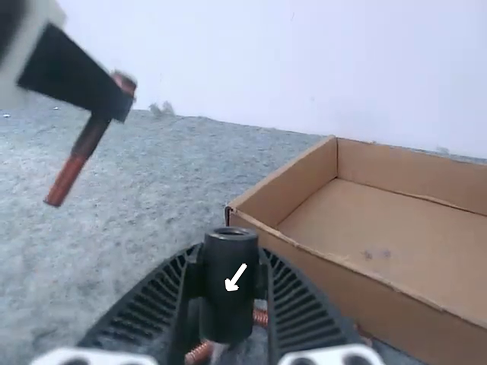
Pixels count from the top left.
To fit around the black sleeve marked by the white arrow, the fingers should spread 1.8 cm.
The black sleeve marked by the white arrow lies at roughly 11.6 cm from the camera.
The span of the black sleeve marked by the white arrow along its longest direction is 4.0 cm.
